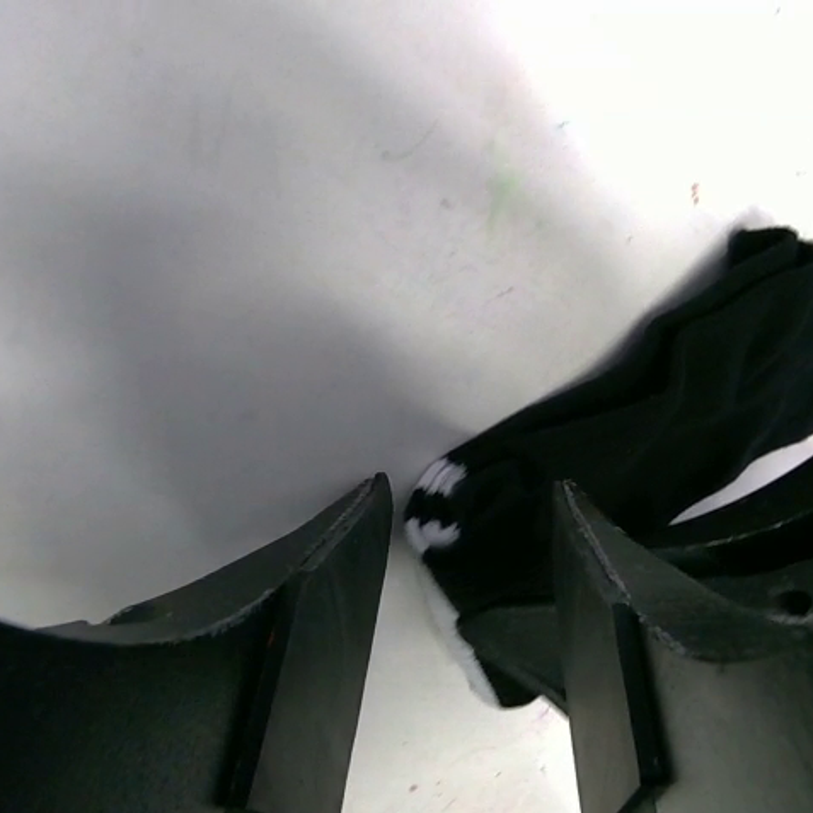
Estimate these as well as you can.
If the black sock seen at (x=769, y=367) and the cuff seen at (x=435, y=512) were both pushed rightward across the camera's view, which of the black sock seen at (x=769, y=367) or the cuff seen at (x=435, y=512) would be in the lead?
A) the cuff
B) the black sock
B
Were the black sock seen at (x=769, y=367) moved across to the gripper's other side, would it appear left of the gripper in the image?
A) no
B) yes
B
